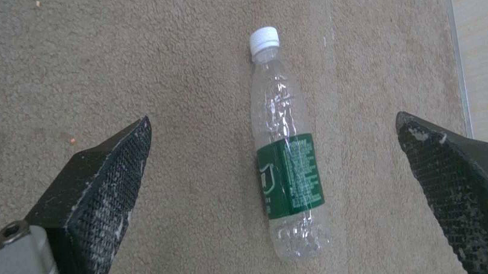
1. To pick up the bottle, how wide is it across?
5.4 cm
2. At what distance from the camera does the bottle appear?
26.7 cm
